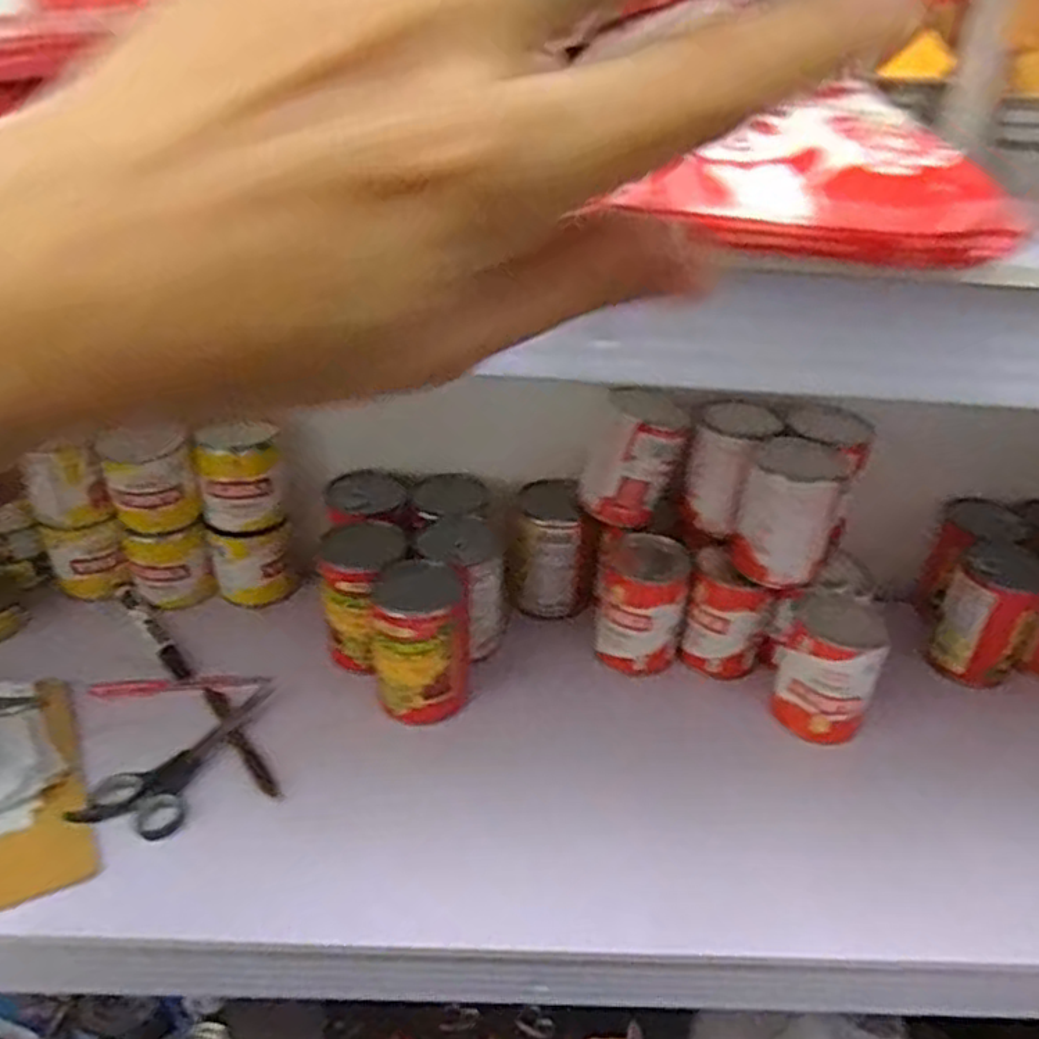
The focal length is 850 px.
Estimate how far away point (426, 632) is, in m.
0.643
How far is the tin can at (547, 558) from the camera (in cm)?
79.9
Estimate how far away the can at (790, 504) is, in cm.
69.3
